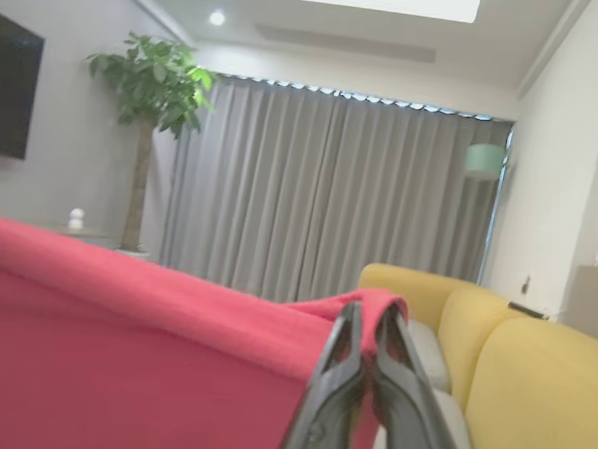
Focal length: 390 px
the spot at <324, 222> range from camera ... 3.6 m
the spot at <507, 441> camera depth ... 0.7 m
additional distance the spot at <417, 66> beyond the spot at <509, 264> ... 1.2 m
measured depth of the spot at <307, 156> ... 3.7 m
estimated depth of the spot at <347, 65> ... 3.6 m
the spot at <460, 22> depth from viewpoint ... 2.7 m
